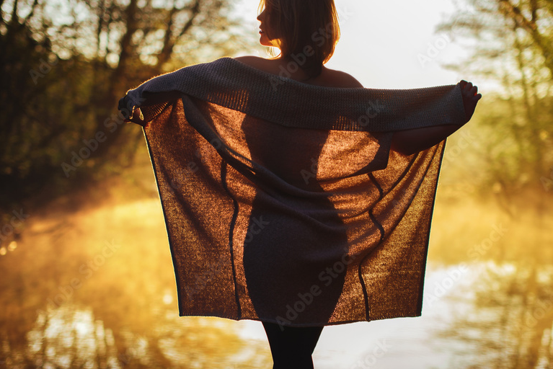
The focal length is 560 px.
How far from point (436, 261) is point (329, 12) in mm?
7101

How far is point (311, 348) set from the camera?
2152 mm

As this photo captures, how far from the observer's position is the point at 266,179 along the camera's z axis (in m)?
2.10

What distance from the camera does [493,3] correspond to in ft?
30.2

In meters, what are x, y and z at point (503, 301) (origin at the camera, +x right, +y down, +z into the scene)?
(2.43, 1.25, 6.16)

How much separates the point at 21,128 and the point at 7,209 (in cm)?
128

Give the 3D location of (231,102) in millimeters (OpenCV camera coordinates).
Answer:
(-173, -311, 2132)

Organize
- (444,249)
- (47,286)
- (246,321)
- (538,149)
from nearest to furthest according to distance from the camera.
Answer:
(246,321), (47,286), (444,249), (538,149)

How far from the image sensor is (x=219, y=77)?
2137mm

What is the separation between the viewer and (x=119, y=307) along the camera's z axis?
5.43 m

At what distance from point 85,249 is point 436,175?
7.38 meters

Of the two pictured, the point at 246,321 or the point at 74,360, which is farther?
the point at 246,321

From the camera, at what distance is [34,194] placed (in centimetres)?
828

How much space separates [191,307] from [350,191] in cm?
81

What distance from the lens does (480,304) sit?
19.9ft

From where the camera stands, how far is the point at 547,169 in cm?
1279

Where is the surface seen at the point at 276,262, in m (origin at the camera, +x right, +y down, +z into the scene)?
(0.00, 0.28, 2.06)

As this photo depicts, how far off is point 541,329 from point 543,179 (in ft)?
28.4

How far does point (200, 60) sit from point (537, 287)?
713cm

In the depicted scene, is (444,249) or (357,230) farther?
(444,249)

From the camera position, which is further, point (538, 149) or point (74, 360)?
point (538, 149)

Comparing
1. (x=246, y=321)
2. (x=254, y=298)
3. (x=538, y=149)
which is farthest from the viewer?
(x=538, y=149)

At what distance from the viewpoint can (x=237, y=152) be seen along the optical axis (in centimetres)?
218
